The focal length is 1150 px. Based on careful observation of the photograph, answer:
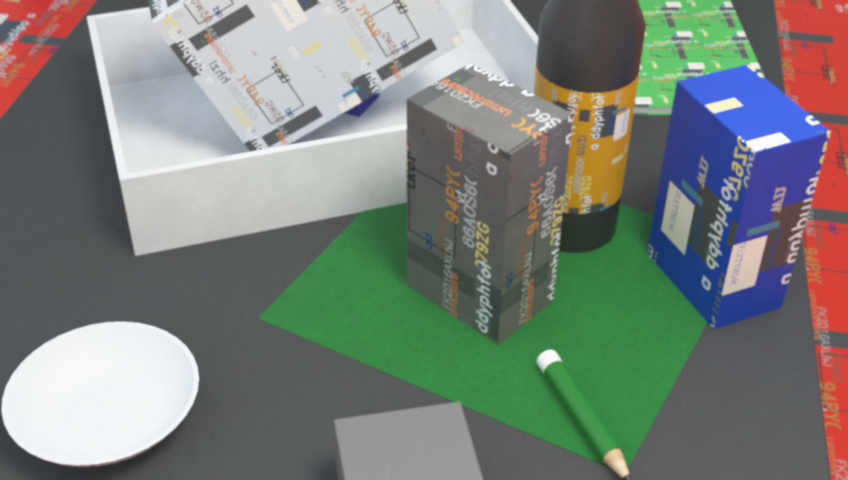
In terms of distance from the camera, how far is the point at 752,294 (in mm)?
841

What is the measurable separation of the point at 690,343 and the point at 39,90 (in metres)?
0.65

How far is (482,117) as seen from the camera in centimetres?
75.6

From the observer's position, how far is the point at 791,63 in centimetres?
235.1

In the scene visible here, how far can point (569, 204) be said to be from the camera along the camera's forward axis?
0.88 m

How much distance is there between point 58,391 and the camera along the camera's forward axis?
2.594ft

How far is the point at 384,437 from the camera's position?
0.70 m

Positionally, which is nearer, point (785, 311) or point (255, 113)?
point (785, 311)

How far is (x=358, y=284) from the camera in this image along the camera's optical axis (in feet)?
2.90

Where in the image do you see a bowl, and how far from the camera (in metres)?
[100, 394], 0.793 metres

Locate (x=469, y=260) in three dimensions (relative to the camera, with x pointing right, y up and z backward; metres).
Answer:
(0.032, -0.014, -0.810)

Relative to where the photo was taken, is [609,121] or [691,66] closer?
[609,121]

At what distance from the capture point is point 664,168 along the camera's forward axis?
856mm

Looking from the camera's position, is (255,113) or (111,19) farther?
(111,19)

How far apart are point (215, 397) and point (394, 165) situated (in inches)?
9.85

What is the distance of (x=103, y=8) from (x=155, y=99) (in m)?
0.20

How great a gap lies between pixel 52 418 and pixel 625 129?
0.46m

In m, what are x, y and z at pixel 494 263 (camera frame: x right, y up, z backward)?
(0.048, -0.016, -0.792)
